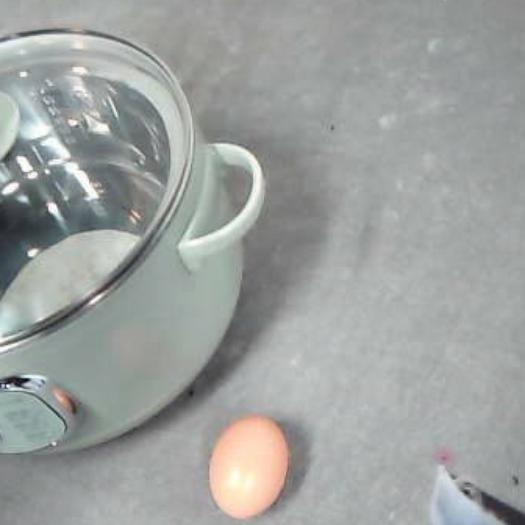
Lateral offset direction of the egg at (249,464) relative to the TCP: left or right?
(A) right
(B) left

(A) right

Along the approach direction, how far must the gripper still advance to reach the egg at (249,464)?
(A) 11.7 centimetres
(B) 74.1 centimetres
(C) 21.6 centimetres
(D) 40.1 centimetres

(C) 21.6 centimetres

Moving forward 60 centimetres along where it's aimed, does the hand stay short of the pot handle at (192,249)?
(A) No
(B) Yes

(A) No

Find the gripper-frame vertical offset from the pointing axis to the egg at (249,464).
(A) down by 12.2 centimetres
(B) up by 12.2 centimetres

(A) down by 12.2 centimetres

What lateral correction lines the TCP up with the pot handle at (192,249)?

left by 0.7 centimetres

